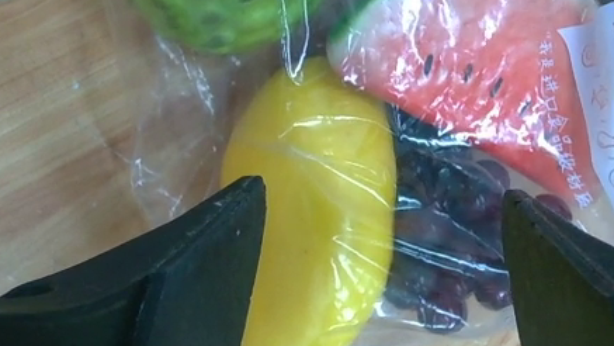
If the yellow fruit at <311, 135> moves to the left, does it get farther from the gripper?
yes
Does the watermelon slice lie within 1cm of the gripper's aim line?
no
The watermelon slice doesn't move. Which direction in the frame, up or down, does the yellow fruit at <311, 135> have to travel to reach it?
up
